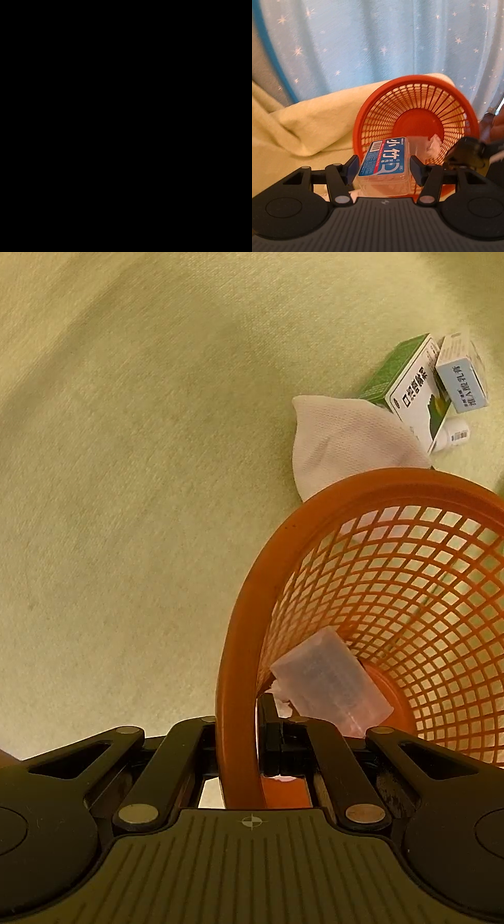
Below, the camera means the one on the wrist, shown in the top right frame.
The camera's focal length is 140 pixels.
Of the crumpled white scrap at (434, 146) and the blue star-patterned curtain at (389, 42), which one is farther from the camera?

The blue star-patterned curtain.

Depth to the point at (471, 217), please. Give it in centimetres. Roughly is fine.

Approximately 4 cm.

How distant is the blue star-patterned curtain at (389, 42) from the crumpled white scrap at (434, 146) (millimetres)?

Approximately 325 mm.

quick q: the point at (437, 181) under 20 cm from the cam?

Yes.

